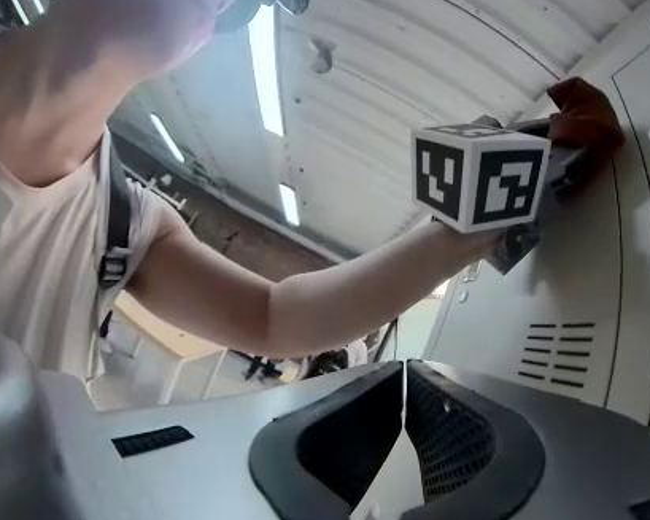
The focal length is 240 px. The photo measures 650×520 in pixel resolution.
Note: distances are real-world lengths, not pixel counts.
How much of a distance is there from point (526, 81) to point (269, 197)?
444.3cm

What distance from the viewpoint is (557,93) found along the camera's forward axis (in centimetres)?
12.1

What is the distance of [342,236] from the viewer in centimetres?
441.1

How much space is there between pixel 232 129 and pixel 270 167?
76.0cm

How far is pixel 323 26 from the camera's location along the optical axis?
3.834 feet

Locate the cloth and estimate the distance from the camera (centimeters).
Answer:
[584, 108], 10.2 centimeters

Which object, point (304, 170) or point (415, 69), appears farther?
point (304, 170)

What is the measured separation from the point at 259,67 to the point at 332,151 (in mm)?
1167

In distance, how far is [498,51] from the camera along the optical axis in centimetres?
74.0

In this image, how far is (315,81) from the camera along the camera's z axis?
1.651 meters

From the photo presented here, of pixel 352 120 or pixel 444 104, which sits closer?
pixel 444 104

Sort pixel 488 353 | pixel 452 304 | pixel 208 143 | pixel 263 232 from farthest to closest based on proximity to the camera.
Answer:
pixel 263 232 → pixel 208 143 → pixel 452 304 → pixel 488 353

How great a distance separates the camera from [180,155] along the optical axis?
15.637ft

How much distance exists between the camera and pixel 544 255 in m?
0.174

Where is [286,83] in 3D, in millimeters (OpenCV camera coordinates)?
(-405, -1484, 1822)

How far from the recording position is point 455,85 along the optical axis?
1.057m

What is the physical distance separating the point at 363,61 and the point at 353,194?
175.7 centimetres

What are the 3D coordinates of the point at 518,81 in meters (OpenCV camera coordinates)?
(0.956, -0.958, 0.793)
